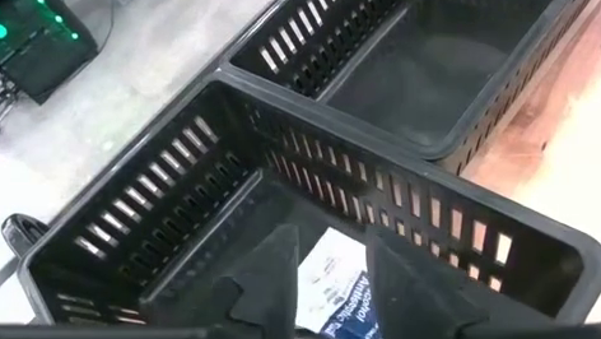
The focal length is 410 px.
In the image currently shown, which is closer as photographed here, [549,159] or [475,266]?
[475,266]

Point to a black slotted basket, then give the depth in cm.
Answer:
[143,213], 17.8 cm

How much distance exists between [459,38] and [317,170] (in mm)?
111

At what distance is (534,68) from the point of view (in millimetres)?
181

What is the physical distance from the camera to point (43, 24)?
79.40 inches

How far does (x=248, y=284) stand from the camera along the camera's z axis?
2.77 inches

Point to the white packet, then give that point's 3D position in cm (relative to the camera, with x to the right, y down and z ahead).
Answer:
(335, 297), at (1.3, 4.9, 15.8)

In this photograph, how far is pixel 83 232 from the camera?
0.165 metres

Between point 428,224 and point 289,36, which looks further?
point 289,36

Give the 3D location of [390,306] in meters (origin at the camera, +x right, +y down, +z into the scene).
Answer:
(0.019, 0.029, 0.087)

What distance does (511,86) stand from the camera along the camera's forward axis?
0.129 meters

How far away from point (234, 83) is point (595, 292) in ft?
0.445

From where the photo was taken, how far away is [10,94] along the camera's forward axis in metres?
2.186

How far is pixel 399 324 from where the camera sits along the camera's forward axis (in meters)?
0.082

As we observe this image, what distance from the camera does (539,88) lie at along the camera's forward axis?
181 millimetres

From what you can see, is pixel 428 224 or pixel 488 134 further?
pixel 488 134

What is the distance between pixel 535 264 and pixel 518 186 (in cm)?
6.2

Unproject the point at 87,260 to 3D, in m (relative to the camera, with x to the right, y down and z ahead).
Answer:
(-0.089, 0.038, 0.169)

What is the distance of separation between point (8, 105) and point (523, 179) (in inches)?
103.68
